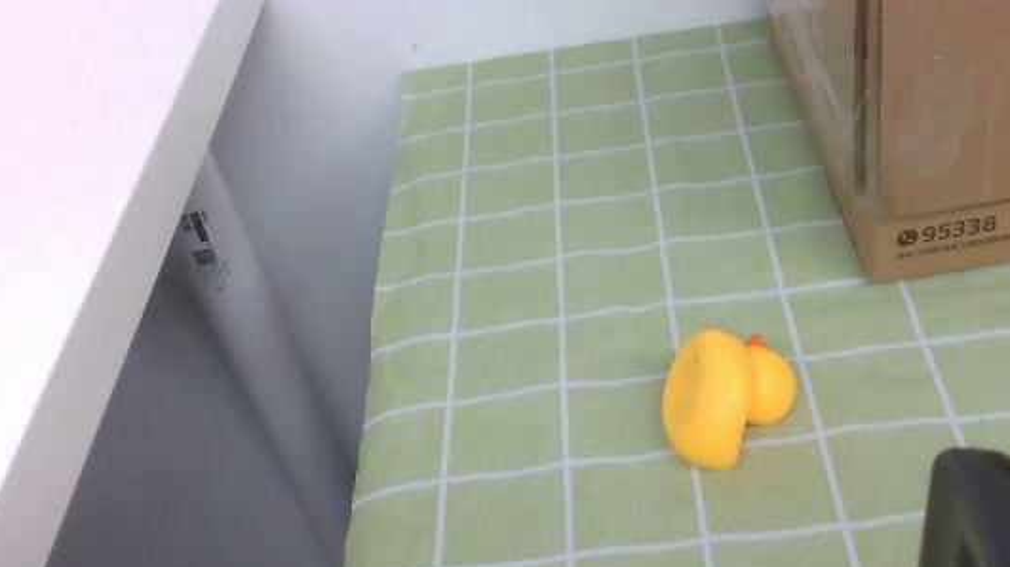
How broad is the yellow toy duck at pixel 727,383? approximately 5.3 centimeters
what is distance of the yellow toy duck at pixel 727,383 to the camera approximately 42.0 centimeters
